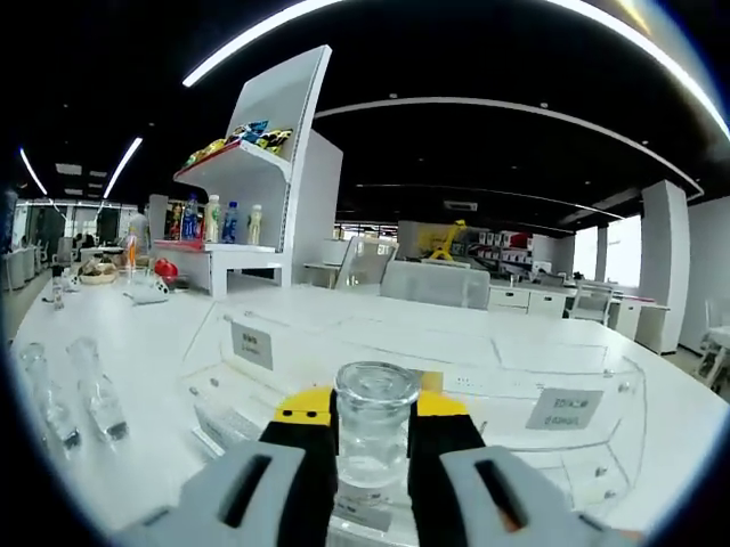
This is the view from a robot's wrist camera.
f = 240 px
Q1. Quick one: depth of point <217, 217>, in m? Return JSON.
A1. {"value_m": 0.720}

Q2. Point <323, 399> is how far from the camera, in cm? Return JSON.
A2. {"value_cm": 9.0}

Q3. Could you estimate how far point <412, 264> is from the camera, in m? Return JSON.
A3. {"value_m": 1.026}

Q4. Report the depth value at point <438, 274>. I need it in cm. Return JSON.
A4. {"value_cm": 98.4}

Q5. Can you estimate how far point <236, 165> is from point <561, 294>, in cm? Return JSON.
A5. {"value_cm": 260.5}

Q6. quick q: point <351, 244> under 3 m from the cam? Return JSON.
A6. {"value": true}

